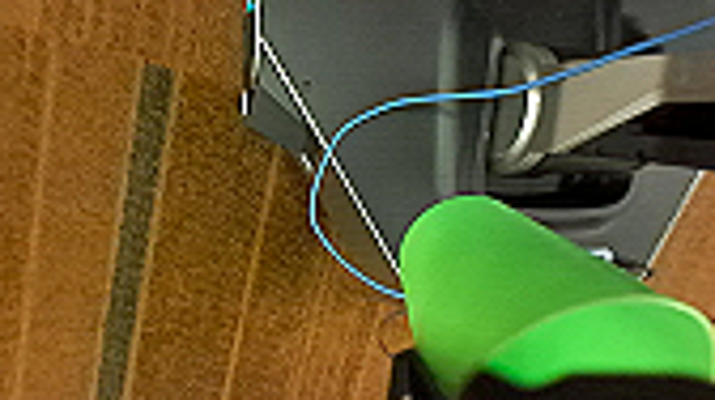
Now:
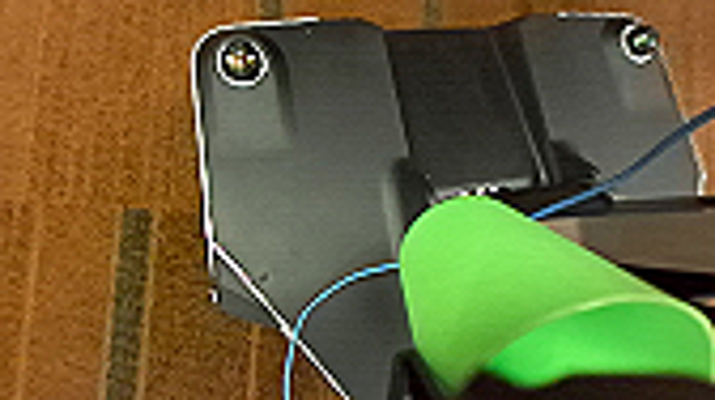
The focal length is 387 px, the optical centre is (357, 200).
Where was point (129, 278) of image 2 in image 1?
[147, 138]
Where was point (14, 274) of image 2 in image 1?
[28, 112]
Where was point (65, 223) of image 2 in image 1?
[82, 66]
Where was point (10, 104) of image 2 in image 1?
out of view
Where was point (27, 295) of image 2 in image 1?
[41, 135]
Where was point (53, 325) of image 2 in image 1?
[69, 169]
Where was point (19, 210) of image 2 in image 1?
[31, 42]
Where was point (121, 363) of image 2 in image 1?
[134, 220]
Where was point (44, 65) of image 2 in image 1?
out of view
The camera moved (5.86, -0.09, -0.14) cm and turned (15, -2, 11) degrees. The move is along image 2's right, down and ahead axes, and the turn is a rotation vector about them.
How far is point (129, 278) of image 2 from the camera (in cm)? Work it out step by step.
Same point in image 1: (147, 138)
Lens distortion: small
With the camera's turn undone = (147, 138) rotated by (-15, 2, -11) degrees = (165, 279)
Shift in x = 165 - 129 = 36 px
Pixels from centre = 165 - 357 = -192 px
Depth = (focal length * move right - pixels from centre * move ahead) / shift = (387 * 5.86 - (-192) * (-0.14)) / 36 = (2267.82 - 26.88) / 36 = 2240.94 / 36 = 62.2 cm
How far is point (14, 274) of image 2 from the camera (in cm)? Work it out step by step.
Same point in image 1: (28, 112)
Lens distortion: small
With the camera's turn undone = (28, 112) rotated by (-15, 2, -11) degrees = (51, 276)
Shift in x = 51 - 14 = 37 px
Pixels from centre = 51 - 357 = -306 px
Depth = (focal length * move right - pixels from centre * move ahead) / shift = (387 * 5.86 - (-306) * (-0.14)) / 37 = (2267.82 - 42.84) / 37 = 2224.98 / 37 = 60.1 cm
